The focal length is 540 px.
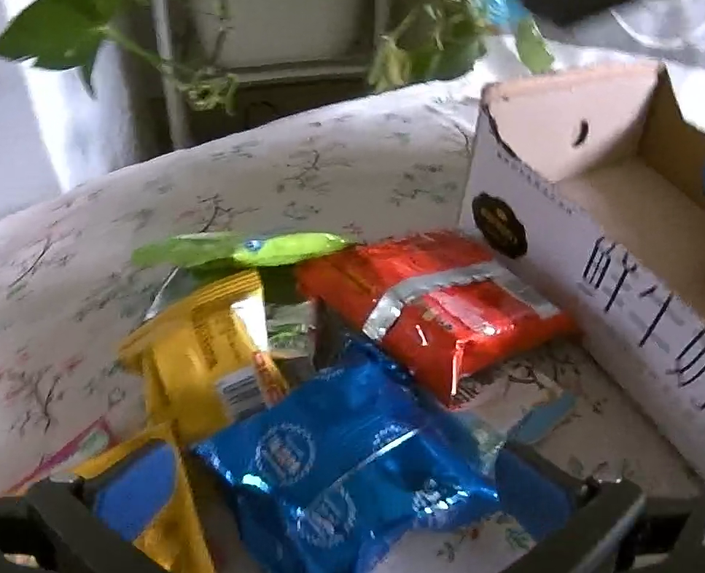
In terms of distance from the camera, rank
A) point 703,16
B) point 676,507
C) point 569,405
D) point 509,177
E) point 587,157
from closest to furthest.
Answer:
point 676,507
point 569,405
point 509,177
point 587,157
point 703,16

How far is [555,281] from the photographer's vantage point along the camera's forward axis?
0.813ft

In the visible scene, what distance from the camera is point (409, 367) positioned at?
0.196 meters

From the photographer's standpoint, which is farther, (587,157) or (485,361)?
(587,157)

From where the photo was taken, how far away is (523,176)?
0.242 metres

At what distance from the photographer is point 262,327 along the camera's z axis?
0.207 meters

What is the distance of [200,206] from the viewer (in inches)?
13.24

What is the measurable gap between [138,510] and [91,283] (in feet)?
0.682

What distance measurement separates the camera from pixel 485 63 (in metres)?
0.480

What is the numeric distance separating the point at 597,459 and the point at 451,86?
0.364m

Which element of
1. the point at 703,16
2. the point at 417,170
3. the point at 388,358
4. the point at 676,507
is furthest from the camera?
the point at 703,16

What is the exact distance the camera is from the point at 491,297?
0.220 metres

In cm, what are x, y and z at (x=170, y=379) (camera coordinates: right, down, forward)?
(-6.8, 3.4, 19.3)

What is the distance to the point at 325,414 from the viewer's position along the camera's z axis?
16.5 centimetres

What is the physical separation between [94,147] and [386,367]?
348 millimetres

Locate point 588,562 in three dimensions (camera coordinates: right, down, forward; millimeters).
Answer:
(35, 40, 66)

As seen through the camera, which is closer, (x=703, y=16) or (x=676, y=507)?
(x=676, y=507)

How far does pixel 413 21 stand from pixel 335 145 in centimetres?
11.9

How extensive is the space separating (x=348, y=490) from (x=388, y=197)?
0.225 meters

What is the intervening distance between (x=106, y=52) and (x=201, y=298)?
0.407 m

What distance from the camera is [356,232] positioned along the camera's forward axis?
1.035ft

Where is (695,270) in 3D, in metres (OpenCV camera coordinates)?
(0.210, -0.013, 0.284)

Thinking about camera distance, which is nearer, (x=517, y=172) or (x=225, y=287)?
(x=225, y=287)
